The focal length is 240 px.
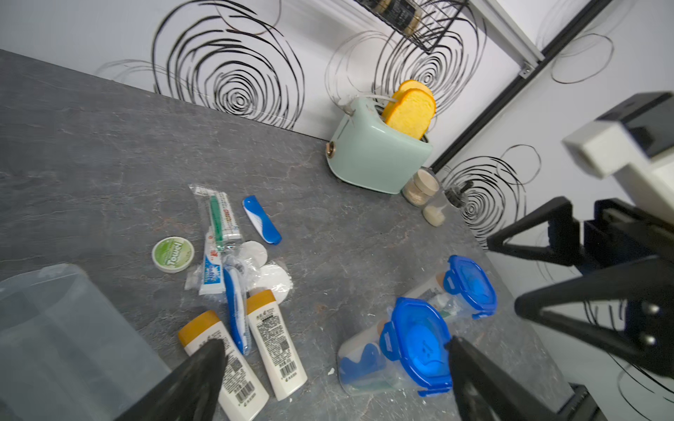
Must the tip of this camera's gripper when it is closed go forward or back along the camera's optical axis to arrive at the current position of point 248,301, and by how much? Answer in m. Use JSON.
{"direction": "forward", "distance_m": 0.220}

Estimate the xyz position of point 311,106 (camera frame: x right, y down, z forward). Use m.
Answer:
(-0.061, -0.265, 0.627)

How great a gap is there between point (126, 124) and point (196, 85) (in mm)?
171

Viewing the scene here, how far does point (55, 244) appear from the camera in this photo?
265mm

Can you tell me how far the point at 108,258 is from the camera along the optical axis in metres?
0.281

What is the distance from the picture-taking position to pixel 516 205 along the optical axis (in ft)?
2.426

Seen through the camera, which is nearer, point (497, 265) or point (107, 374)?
point (107, 374)

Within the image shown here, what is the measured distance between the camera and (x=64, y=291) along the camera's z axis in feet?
0.811

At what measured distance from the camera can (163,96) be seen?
0.470m

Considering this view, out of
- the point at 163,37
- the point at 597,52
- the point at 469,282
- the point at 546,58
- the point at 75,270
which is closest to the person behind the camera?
the point at 75,270

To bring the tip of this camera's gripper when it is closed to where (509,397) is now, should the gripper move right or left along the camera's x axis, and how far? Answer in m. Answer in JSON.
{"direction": "right", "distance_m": 0.046}

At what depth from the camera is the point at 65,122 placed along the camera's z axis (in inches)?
13.70

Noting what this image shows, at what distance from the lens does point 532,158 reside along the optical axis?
2.339 ft

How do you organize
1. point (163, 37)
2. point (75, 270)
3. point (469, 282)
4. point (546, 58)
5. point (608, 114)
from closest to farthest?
point (608, 114), point (75, 270), point (469, 282), point (163, 37), point (546, 58)

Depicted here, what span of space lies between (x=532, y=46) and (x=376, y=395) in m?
0.858

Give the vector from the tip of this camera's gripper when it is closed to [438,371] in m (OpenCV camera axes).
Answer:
(0.105, 0.099, 0.143)

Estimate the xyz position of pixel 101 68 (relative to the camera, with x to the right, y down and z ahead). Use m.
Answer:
(-0.433, -0.254, 0.438)

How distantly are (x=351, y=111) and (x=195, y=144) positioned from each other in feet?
1.036

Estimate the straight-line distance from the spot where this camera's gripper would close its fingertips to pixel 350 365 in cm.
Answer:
25.6

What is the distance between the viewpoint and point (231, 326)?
29.6 centimetres

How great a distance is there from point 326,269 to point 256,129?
35.2cm

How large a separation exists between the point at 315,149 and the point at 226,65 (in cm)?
25.6

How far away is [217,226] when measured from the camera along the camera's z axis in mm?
342

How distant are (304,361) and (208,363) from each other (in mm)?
281

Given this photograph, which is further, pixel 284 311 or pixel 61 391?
pixel 284 311

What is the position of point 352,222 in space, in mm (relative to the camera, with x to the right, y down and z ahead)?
(40, 20, 530)

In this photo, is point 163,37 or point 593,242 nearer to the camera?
point 593,242
